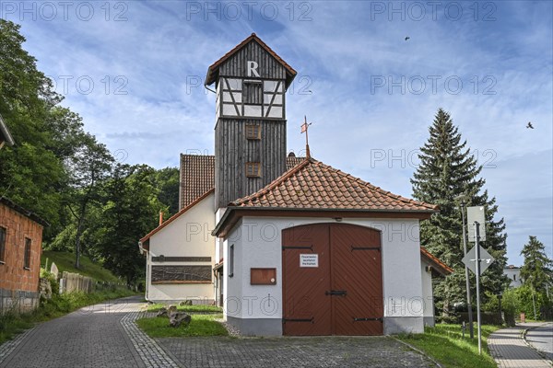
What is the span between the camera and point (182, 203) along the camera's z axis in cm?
3441

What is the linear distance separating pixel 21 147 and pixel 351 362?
26338mm

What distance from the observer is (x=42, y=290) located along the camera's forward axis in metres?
21.8

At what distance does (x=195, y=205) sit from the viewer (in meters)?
30.9

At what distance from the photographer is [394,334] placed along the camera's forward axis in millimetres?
14508

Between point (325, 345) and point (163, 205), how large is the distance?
5612 cm

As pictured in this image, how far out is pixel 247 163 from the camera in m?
28.7

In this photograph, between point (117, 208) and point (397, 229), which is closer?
point (397, 229)

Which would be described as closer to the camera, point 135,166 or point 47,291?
point 47,291

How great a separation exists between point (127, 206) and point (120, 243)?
325 centimetres

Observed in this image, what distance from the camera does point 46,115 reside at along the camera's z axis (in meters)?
37.5

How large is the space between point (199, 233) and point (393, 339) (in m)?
18.7

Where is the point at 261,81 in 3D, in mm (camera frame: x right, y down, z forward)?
(-741, -5007, 28703)

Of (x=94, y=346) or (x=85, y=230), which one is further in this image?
(x=85, y=230)

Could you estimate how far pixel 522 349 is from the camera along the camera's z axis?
21109 mm

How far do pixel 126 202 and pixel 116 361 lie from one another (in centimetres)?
3975

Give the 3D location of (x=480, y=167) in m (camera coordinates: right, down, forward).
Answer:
(13.25, -1.05, 38.22)

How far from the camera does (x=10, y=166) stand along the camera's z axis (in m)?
30.5

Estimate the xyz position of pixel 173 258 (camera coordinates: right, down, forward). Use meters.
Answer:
(-5.33, 3.85, 30.55)

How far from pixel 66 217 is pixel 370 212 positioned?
44819 mm

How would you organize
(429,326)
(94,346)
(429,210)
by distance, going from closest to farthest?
(94,346)
(429,210)
(429,326)

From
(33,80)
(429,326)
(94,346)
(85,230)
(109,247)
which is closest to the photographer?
(94,346)

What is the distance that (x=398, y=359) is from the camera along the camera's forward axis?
36.0ft
